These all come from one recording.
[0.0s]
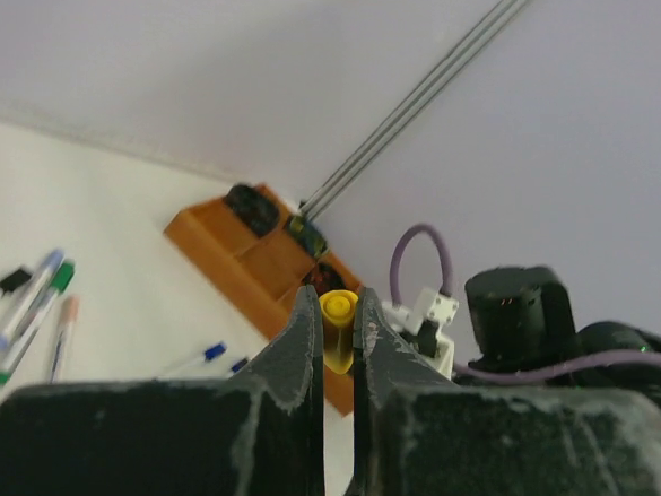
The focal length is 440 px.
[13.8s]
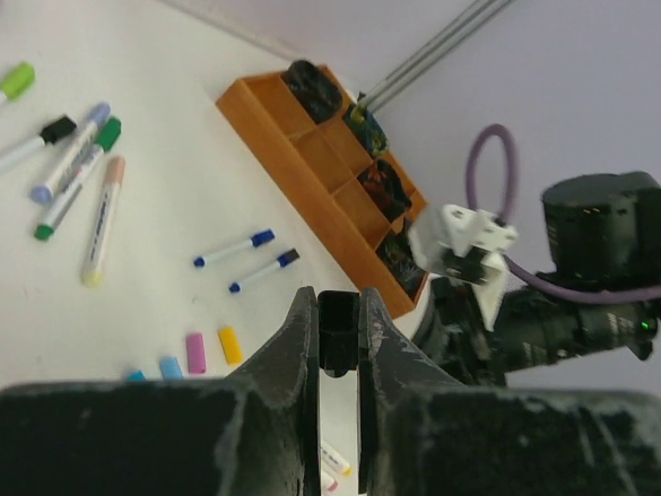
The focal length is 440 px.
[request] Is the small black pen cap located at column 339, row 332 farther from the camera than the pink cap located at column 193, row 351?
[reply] no
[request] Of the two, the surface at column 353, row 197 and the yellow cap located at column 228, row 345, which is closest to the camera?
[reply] yellow cap located at column 228, row 345
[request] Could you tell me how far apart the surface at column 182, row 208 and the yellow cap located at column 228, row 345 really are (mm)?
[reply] 136
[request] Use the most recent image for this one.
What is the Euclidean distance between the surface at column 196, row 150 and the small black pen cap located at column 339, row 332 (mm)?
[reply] 391
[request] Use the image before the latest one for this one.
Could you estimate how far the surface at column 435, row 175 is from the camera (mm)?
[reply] 871
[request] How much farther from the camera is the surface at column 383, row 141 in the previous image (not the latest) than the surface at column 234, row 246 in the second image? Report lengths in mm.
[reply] 495
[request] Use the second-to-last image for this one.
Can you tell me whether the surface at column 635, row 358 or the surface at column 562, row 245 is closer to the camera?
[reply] surface at column 635, row 358
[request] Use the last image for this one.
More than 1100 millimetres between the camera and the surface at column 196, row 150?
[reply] no
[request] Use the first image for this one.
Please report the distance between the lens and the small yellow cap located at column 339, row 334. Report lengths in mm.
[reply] 126
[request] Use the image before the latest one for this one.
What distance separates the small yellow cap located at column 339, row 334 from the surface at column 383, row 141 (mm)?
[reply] 846
